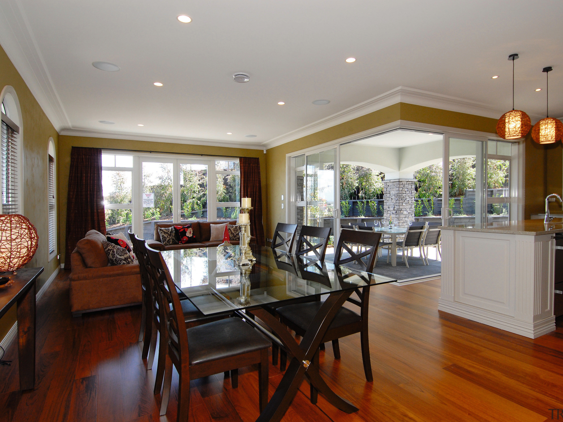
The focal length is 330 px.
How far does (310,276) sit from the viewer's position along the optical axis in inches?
85.7

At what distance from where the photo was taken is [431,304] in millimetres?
3714

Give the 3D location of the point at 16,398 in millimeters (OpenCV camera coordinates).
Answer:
(-1555, 1102, 1979)

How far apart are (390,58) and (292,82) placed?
3.63ft

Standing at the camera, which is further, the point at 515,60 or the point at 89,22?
the point at 515,60

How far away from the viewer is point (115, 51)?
121 inches

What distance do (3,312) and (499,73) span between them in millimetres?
4546

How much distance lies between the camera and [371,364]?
7.63ft

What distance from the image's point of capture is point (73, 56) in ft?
10.4

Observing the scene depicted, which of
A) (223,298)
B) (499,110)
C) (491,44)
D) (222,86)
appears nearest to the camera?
(223,298)

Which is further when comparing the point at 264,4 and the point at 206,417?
the point at 264,4

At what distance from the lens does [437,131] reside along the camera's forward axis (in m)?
4.55

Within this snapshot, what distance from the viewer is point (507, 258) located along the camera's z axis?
2935mm

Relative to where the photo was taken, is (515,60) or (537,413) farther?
(515,60)

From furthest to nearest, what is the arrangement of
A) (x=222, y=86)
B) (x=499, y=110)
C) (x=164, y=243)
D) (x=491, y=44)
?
(x=164, y=243) > (x=499, y=110) > (x=222, y=86) > (x=491, y=44)

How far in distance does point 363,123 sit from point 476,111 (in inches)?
66.6

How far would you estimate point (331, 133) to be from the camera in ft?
18.2

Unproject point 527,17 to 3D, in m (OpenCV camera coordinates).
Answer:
(1.89, -1.48, 2.55)

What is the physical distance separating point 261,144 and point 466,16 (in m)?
5.69

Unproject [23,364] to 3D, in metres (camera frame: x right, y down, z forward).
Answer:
(-1.53, 0.91, 2.01)

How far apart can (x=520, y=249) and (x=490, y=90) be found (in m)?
2.36

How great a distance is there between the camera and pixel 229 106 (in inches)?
189

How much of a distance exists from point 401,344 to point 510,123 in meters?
2.55
